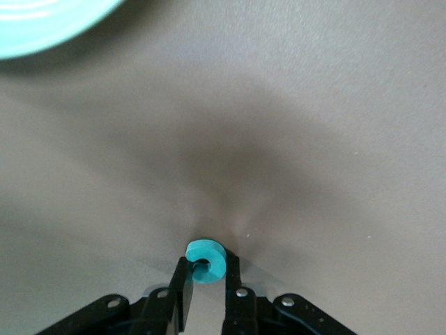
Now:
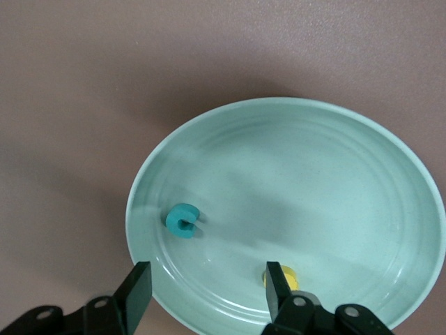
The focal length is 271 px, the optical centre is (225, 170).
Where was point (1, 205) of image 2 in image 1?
out of view
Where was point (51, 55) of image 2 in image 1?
out of view
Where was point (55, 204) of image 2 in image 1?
out of view
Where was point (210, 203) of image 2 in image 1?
out of view
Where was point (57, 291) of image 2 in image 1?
out of view
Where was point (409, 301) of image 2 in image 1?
out of view
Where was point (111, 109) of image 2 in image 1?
out of view
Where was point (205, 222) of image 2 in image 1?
out of view
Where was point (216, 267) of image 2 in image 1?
out of view
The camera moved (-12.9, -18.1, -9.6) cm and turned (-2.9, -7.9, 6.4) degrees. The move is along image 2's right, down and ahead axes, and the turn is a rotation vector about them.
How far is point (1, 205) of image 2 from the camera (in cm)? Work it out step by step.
Match in image 1: out of view, so can't triangulate
Depth ≈ 22.6 cm
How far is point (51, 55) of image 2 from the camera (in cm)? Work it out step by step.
Match in image 1: out of view, so can't triangulate
Depth ≈ 17.0 cm
